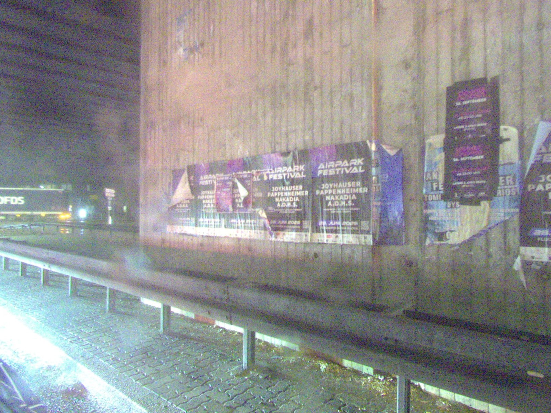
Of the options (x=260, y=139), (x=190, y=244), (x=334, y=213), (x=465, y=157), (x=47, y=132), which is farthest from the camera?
(x=47, y=132)

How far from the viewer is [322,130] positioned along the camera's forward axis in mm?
3057

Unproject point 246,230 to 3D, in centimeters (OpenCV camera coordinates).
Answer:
(-30, 24, 363)

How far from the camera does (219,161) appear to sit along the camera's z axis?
153 inches

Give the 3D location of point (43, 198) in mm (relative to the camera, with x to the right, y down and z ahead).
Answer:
(-29293, -976, 43725)

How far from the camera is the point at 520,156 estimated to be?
2113mm

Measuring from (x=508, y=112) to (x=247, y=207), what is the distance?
2358mm

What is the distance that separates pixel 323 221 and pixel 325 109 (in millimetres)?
973

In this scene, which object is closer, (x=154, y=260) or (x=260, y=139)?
(x=260, y=139)

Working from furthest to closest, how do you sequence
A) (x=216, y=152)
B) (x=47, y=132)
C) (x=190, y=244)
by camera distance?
1. (x=47, y=132)
2. (x=190, y=244)
3. (x=216, y=152)

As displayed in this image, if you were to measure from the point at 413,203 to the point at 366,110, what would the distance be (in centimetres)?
83

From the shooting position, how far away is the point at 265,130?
351 centimetres

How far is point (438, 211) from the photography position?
2.43m

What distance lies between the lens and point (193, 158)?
426cm

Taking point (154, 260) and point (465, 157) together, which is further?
point (154, 260)

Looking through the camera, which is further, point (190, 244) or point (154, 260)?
point (154, 260)

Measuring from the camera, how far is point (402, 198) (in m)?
2.65

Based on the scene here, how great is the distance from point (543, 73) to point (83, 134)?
17.7 metres

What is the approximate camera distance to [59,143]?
58.6 ft

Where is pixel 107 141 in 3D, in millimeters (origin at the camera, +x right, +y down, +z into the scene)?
(-8515, -3215, 17535)

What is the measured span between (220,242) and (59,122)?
13576mm

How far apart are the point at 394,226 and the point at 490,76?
3.82ft

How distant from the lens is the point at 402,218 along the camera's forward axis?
264 centimetres
